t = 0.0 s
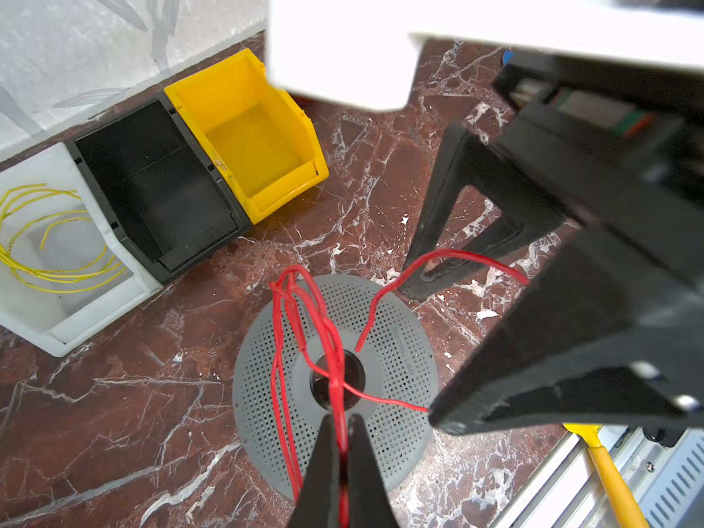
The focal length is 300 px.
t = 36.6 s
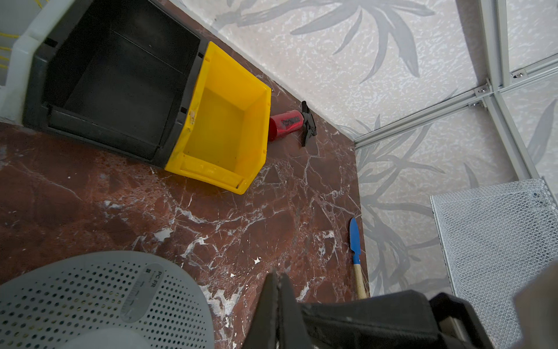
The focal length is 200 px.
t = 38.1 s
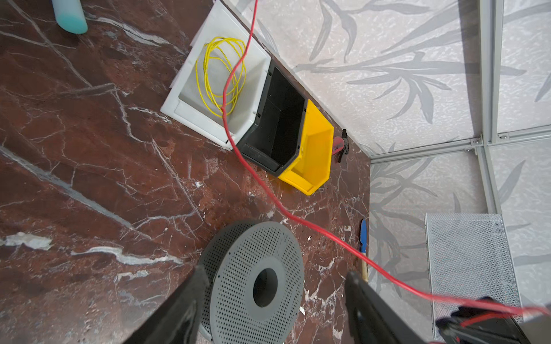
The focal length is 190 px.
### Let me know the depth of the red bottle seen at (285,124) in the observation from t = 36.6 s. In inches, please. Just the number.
16.2

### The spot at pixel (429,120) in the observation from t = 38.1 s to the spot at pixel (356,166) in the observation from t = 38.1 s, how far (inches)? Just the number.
11.0

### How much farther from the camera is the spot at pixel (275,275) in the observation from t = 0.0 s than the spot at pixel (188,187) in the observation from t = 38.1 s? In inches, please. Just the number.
2.6

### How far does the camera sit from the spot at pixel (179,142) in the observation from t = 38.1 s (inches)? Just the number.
12.4

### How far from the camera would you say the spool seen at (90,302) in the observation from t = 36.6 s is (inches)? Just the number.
6.2

